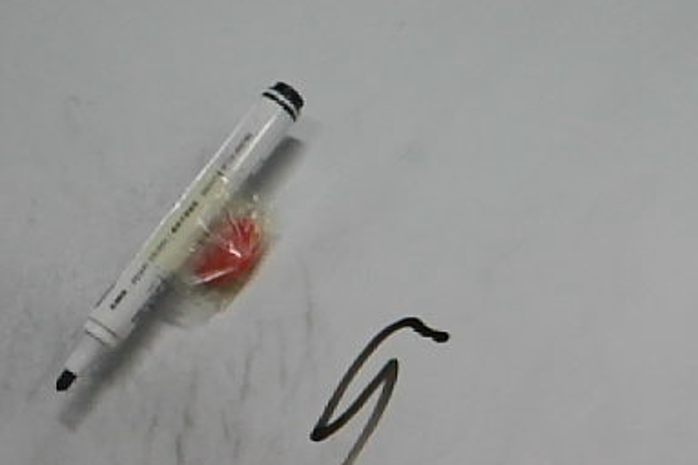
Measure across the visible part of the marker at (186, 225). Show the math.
Physical size ≈ 14.5 cm
Edges: (58, 389), (293, 90)
Size in pixels = sqrt((293 - 58)^2 + (389 - 90)^2) = 380 px
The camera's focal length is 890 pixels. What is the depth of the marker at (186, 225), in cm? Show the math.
Depth = focal length * physical size / size in pixels = 890 * 14.5 / 380 = 34.0 cm
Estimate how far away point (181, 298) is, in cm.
34.6
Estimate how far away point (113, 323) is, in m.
0.33
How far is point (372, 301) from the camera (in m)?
0.32
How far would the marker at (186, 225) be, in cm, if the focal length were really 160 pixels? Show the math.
Depth = focal length * physical size / size in pixels = 160 * 14.5 / 380 = 6.1 cm
